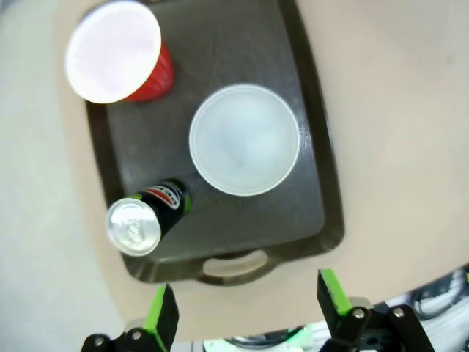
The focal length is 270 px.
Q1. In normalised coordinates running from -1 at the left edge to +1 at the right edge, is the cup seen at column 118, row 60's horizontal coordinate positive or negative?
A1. Negative.

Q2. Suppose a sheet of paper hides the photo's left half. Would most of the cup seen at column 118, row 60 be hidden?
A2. Yes.

